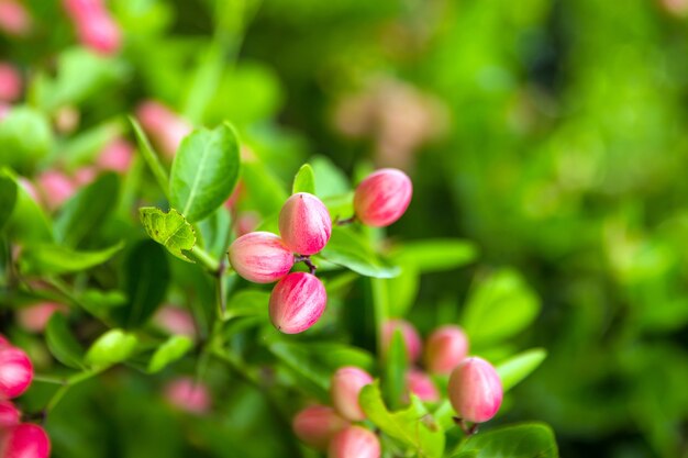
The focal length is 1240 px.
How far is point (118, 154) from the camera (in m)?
0.520
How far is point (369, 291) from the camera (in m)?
0.442
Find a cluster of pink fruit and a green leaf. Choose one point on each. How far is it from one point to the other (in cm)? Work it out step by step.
Cluster of pink fruit: at (308, 242), depth ~ 35.9 cm
Green leaf: at (320, 359), depth ~ 41.2 cm
Offset across the image ~ 4.0 cm
Depth offset = 41.2 - 35.9 = 5.3 cm
Distance = sqrt(offset across the image**2 + depth offset**2) = sqrt(4.0**2 + 5.3**2) = 6.6 cm
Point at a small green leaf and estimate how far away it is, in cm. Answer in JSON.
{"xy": [63, 258], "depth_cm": 40.1}
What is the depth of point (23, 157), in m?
0.452
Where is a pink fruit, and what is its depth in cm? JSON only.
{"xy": [475, 390], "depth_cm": 38.0}
